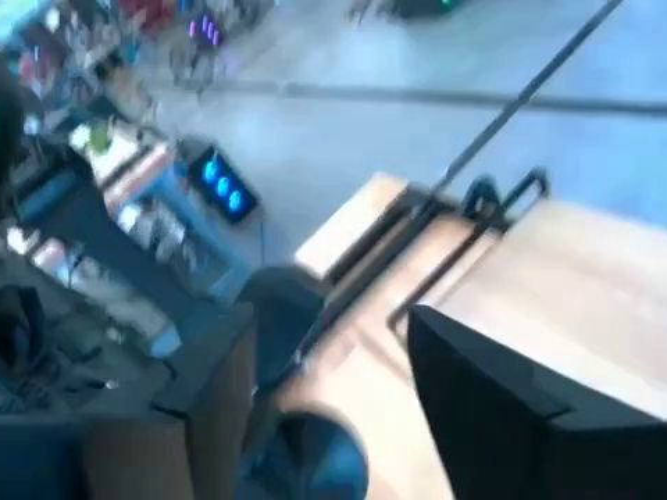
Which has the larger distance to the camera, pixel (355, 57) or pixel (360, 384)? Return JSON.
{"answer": "pixel (355, 57)"}
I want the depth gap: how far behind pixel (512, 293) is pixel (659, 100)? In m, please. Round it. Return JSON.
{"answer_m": 1.4}
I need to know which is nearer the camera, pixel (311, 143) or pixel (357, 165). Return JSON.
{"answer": "pixel (357, 165)"}
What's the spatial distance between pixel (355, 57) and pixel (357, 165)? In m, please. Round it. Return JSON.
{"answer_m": 1.4}
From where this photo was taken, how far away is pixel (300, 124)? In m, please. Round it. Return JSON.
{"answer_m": 3.3}
